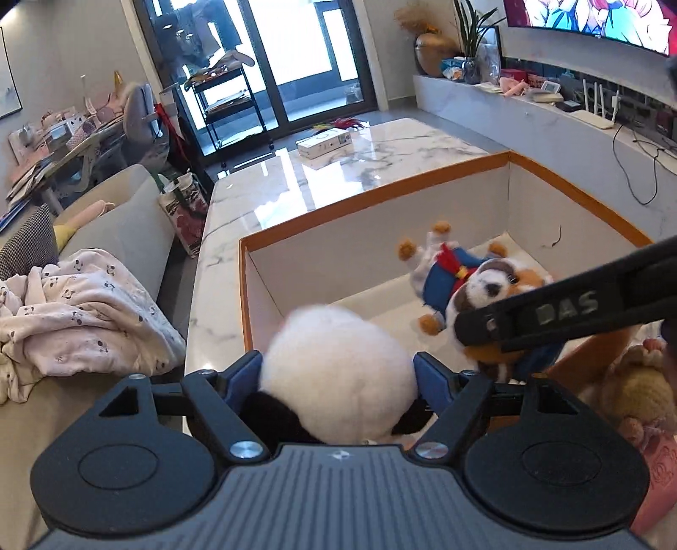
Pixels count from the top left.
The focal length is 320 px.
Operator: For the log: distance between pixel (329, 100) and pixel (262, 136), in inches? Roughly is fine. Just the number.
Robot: 30
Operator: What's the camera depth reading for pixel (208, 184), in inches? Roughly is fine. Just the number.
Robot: 67
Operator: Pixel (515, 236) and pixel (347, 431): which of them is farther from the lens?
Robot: pixel (515, 236)
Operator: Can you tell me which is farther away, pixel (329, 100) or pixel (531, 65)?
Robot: pixel (329, 100)
